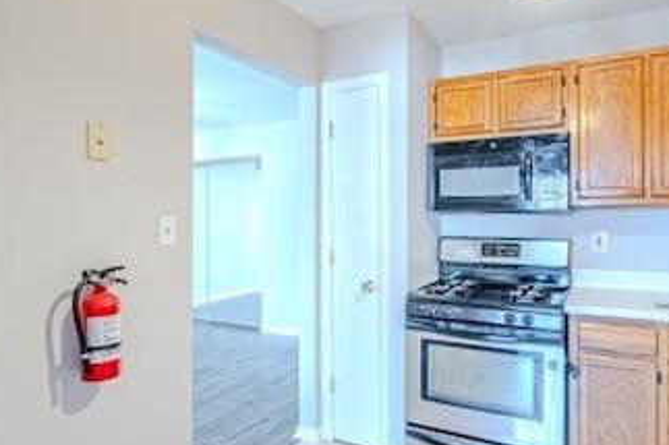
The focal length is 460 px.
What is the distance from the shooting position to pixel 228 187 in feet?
19.8

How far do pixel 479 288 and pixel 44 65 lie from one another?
2.17 metres

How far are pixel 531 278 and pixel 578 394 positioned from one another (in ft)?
2.36

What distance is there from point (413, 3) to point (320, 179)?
43.8 inches

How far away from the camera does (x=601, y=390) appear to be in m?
1.99

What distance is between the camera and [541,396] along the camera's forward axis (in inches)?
80.4

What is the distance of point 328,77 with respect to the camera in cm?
276

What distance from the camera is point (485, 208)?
251 cm

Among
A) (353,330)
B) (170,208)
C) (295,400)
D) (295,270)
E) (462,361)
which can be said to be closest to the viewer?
(170,208)

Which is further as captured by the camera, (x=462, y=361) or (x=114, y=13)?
(x=462, y=361)

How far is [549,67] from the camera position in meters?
2.39

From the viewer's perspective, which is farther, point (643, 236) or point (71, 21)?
point (643, 236)

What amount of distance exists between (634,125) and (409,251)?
1.32m

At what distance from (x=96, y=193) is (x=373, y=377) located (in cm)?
174

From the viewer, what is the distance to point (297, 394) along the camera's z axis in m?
3.55

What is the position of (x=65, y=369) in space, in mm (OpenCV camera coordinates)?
(-844, 466, 1542)

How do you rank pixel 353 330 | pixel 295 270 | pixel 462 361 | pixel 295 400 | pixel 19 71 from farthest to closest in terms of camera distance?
pixel 295 270, pixel 295 400, pixel 353 330, pixel 462 361, pixel 19 71

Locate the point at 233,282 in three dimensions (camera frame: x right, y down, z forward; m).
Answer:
(-1.27, 0.77, 6.10)

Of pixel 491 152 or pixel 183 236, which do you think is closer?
pixel 183 236

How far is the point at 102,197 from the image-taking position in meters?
1.64

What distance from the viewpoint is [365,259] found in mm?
2634

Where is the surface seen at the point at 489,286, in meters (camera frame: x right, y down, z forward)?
(0.91, 0.36, 2.55)

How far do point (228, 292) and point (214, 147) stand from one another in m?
1.87
